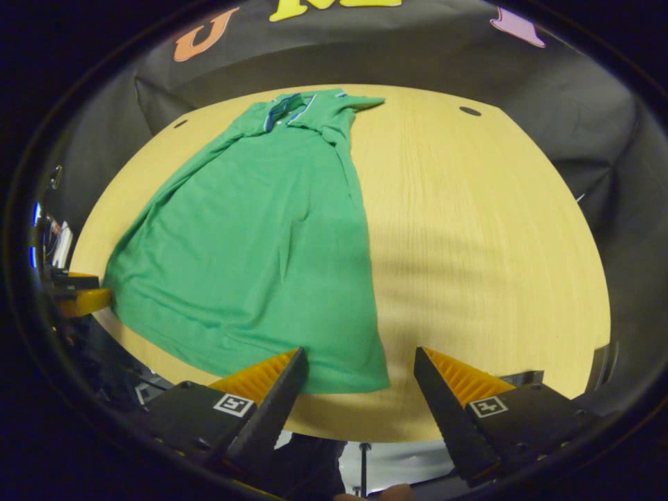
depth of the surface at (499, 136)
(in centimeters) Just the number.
28.3
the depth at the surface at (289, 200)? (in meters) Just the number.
0.223
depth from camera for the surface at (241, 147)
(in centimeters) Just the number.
29.1
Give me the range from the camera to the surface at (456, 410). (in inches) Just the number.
2.4
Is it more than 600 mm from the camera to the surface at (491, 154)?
no
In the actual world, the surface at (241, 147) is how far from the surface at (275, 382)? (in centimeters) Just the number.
34.3
